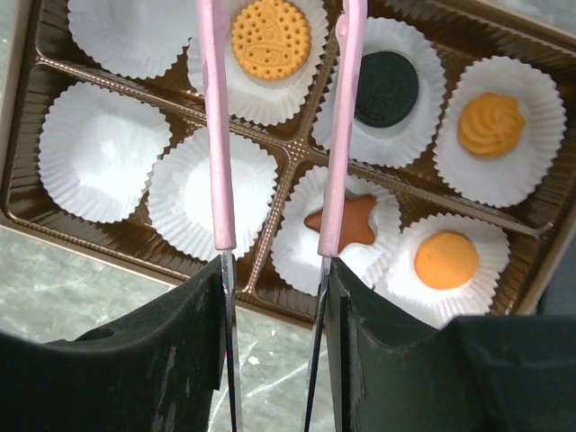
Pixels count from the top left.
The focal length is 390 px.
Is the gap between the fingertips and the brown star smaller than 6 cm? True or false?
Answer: False
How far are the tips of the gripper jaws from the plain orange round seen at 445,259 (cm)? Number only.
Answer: 16.5
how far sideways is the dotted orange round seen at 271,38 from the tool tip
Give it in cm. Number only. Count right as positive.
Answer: -0.9
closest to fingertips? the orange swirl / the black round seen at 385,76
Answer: black round
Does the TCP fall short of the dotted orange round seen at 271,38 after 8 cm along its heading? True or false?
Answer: True
